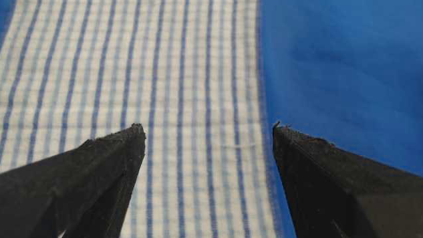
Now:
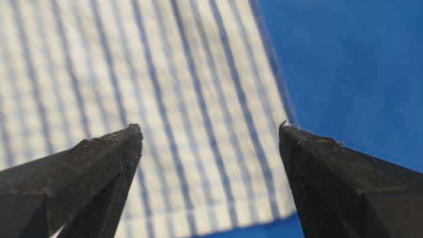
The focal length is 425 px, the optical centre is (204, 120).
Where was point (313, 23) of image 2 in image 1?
hidden
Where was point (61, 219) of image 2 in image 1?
on the gripper
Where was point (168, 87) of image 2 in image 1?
[221, 198]
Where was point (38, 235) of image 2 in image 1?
on the gripper
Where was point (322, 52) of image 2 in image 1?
hidden
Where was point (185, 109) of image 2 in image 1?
[232, 216]
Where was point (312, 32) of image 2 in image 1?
hidden
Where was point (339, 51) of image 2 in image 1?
hidden
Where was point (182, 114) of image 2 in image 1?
[229, 220]
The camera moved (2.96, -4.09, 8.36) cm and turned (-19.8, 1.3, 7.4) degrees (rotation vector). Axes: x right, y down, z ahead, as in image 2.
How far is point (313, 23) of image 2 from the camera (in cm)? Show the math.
Same point in image 1: hidden, so can't triangulate
Depth ≈ 29.6 cm
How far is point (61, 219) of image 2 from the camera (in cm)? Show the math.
Same point in image 1: it moves with the camera, so can't triangulate
Depth ≈ 9.6 cm
